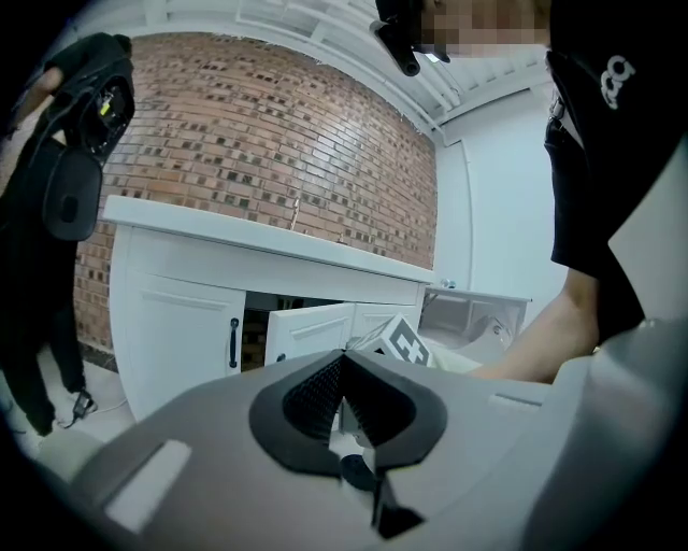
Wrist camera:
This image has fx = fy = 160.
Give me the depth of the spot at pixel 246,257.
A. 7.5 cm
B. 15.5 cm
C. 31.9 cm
C. 31.9 cm
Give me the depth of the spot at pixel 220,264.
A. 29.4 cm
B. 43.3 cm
A. 29.4 cm
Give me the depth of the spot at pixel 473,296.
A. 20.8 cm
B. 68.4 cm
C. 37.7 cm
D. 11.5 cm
B. 68.4 cm
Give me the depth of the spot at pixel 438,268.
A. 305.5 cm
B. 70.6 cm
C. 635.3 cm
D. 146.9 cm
D. 146.9 cm
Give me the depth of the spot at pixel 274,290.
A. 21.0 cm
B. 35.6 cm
B. 35.6 cm
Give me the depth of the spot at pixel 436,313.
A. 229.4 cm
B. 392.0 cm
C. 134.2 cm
C. 134.2 cm
